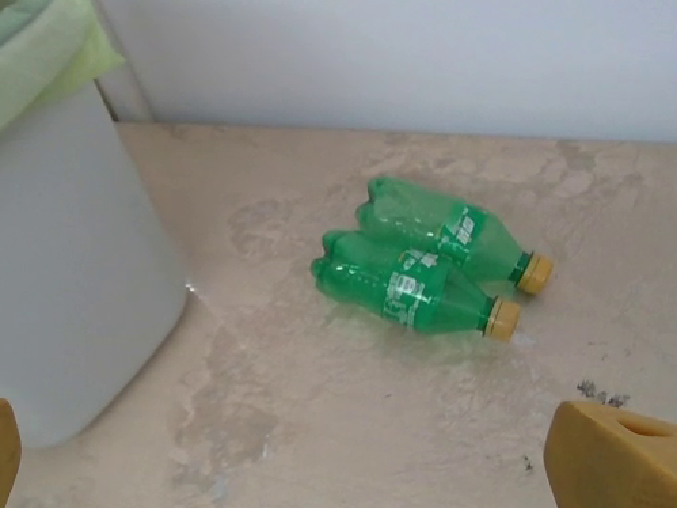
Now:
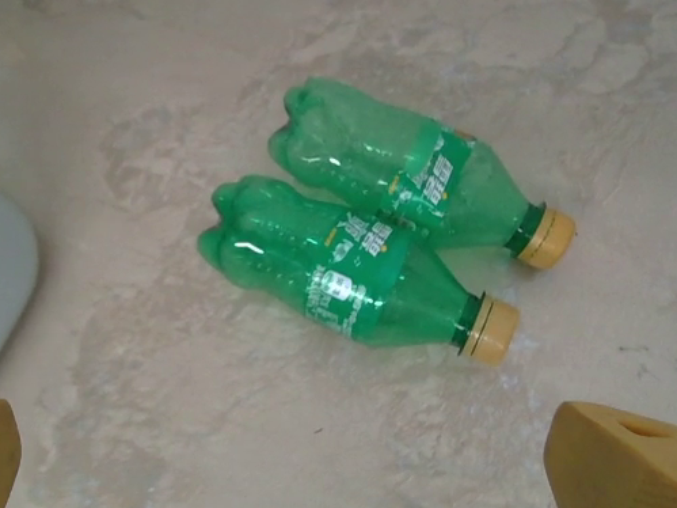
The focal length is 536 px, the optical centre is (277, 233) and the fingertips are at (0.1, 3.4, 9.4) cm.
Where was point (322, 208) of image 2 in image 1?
[393, 246]
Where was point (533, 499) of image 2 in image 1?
[538, 434]
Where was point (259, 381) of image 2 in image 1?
[344, 365]
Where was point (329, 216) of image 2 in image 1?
[397, 250]
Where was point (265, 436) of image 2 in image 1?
[350, 399]
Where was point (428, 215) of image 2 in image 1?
[459, 251]
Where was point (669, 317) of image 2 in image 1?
[618, 324]
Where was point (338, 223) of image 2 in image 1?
[405, 250]
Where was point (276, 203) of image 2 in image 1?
[362, 243]
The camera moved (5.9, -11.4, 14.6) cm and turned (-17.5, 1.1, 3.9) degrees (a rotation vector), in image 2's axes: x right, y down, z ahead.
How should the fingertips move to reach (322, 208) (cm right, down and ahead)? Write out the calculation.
Same point in image 1: (393, 246)
Lens distortion: small
With the camera's turn undone = (393, 246) rotated by (17.5, -1.1, -3.9) degrees = (382, 71)
Parallax in y = 71 - 208 = -137 px
Pixels from centre = 71 - 233 = -162 px
Depth = (focal length * move down - pixels from centre * move ahead) / parallax = (536 * (-11.4) - (-162) * 14.6) / (-137) = (-6110.4 - (-2365.2)) / (-137) = -3745.2 / (-137) = 27.3 cm
Right of the camera = (x - centre x) * depth / focal length = (322 - 277) * 27.3 / 536 = 2.3 cm
Down from the camera = (y - centre y) * depth / focal length = (208 - 233) * 27.3 / 536 = -1.3 cm
From the fingertips = (right, down, depth) - fingertips = (2.3, -1.3, 27.3) - (0.1, 3.4, 9.4) = (2.2, -4.7, 17.9) cm
Between the fingers? no
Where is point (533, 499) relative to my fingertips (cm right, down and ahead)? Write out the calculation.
Same point in image 1: (538, 434)
Lens distortion: small
With the camera's turn undone = (538, 434) rotated by (17.5, -1.1, -3.9) degrees = (518, 244)
Parallax in y = 244 - 499 = -255 px
Pixels from centre = 244 - 233 = 11 px
Depth = (focal length * move down - pixels from centre * move ahead) / parallax = (536 * (-11.4) - 11 * 14.6) / (-255) = (-6110.4 - 160.6) / (-255) = -6271 / (-255) = 24.6 cm
Right of the camera: about 11.9 cm
Down from the camera: about 12.3 cm
From the fingertips = (right, down, depth) - fingertips = (11.9, 12.3, 24.6) - (0.1, 3.4, 9.4) = (11.8, 8.9, 15.2) cm
Between the fingers? no
